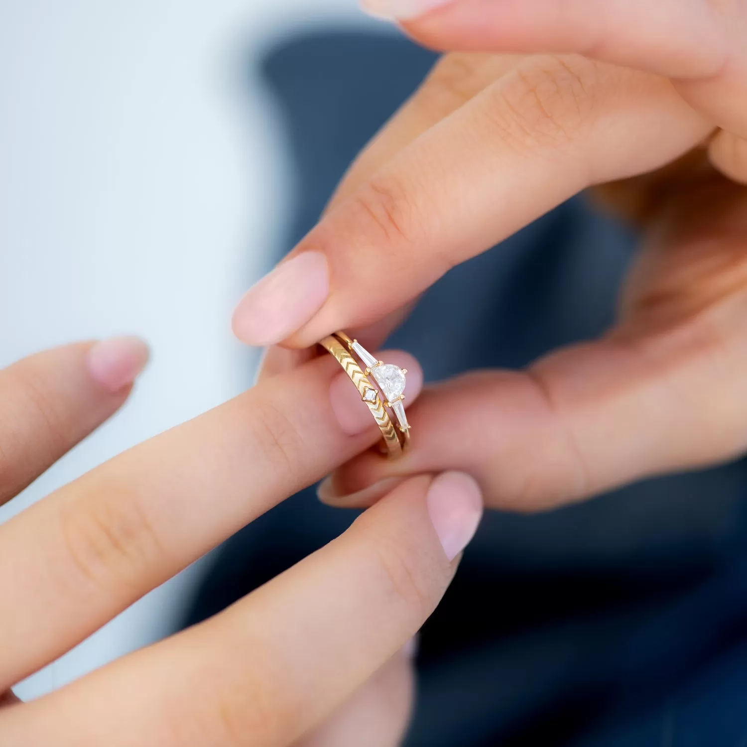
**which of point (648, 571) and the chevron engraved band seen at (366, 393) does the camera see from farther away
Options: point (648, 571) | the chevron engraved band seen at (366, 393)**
point (648, 571)

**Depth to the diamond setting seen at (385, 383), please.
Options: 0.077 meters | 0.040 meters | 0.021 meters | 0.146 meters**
0.146 meters

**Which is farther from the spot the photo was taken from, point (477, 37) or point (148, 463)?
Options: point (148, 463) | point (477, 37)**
point (148, 463)

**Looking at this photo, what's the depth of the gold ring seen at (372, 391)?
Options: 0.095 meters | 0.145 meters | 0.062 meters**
0.145 meters

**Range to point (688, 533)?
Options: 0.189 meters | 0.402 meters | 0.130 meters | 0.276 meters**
0.189 meters

